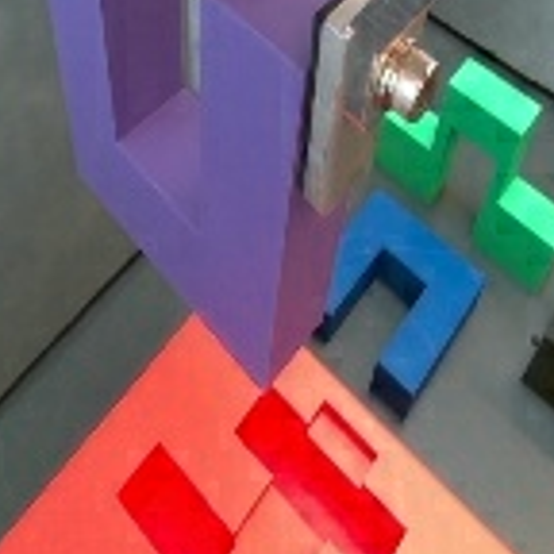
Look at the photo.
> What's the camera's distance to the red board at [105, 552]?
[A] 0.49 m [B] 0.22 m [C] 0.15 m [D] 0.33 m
D
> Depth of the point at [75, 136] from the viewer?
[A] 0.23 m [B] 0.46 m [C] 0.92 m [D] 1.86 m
A
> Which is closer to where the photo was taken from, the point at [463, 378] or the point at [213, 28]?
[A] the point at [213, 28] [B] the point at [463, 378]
A
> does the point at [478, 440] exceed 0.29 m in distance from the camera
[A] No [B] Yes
B
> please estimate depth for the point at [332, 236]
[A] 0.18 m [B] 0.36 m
A
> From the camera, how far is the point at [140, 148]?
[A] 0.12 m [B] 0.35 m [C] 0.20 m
C
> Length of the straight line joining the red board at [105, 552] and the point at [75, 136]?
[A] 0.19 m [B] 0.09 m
A
